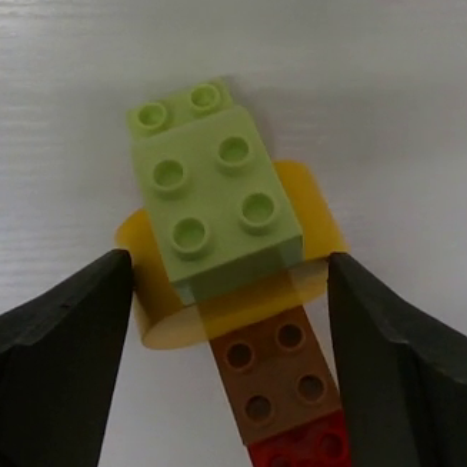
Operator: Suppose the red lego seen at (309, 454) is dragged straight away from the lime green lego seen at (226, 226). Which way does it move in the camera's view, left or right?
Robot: right
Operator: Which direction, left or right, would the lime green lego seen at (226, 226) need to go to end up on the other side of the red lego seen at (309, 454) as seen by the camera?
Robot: right
